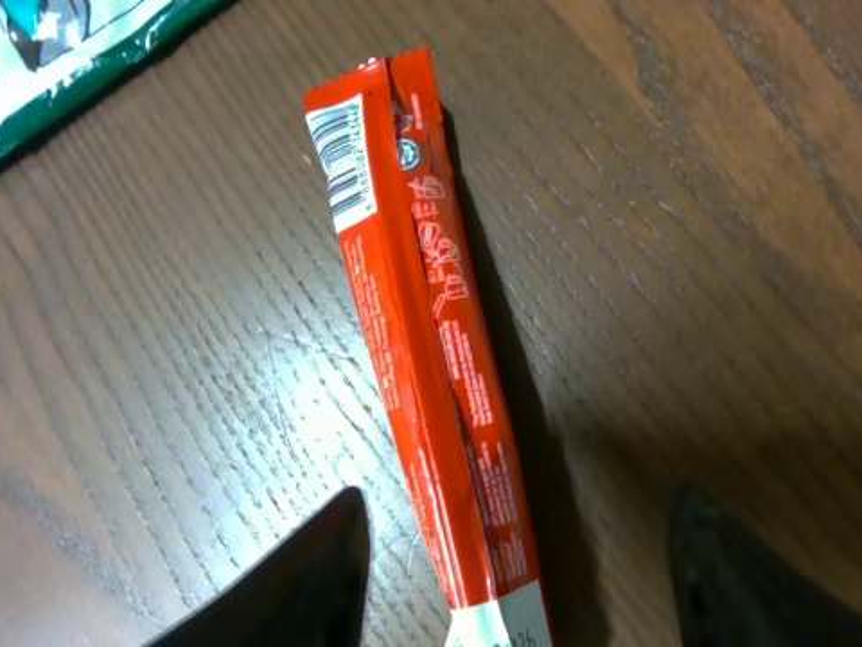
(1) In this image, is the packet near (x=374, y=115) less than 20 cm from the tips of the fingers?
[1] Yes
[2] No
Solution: 1
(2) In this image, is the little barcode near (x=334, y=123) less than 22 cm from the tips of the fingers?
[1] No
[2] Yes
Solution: 2
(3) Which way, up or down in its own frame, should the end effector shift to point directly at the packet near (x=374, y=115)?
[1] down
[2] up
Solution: 2
